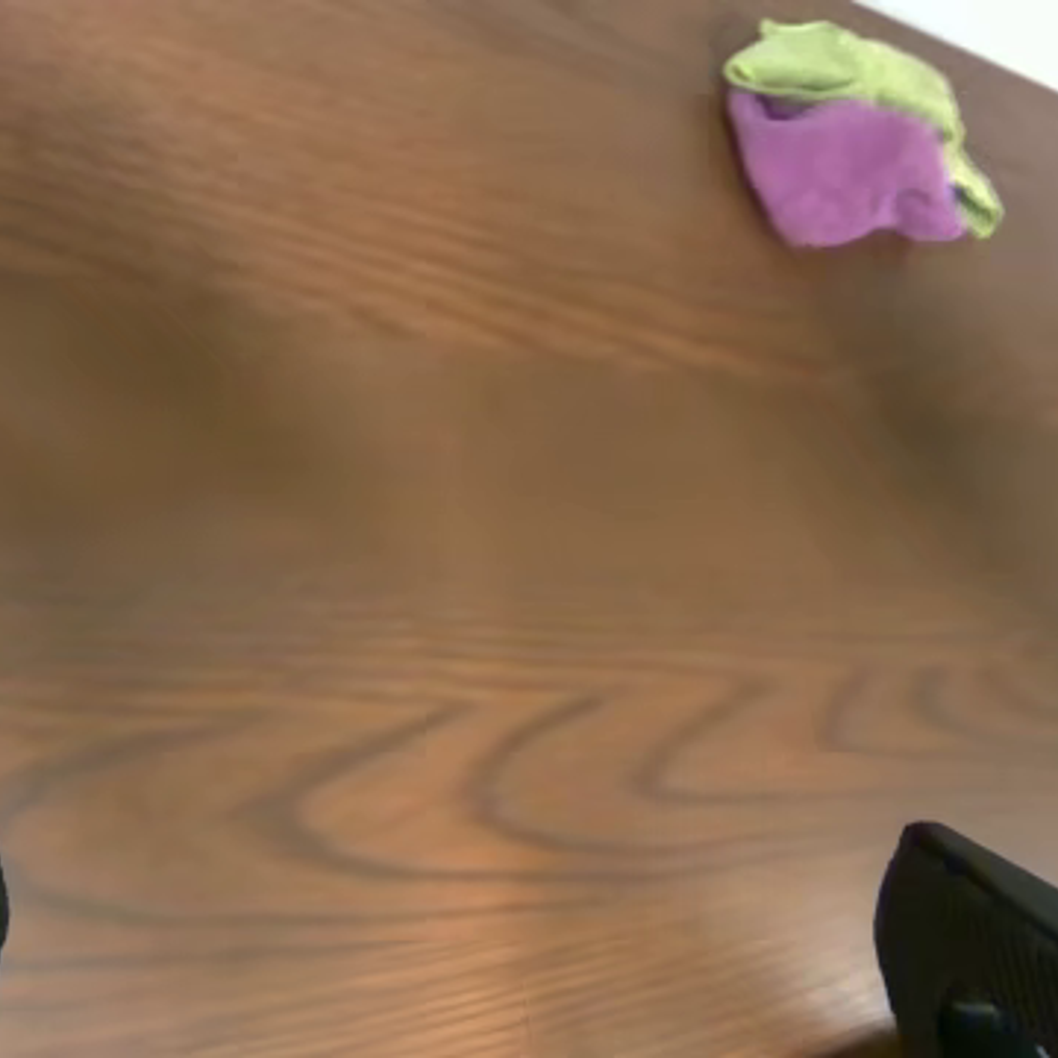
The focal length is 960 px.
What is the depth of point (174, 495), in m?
0.394
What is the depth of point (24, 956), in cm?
32.9
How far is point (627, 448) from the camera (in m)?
0.522
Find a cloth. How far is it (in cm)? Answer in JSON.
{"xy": [841, 160], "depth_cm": 60.6}
